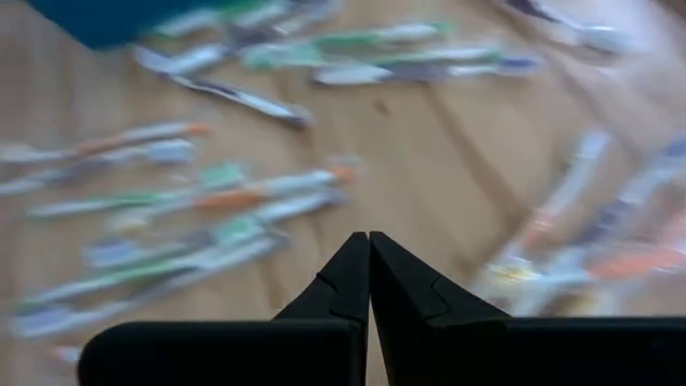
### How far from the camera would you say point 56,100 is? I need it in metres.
about 0.334 metres

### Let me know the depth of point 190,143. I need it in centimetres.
about 29.0 centimetres

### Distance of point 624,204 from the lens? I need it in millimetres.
about 221 millimetres

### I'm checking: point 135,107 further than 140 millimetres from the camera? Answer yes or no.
yes

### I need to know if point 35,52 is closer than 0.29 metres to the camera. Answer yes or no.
no

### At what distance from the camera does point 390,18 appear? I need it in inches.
about 12.7 inches

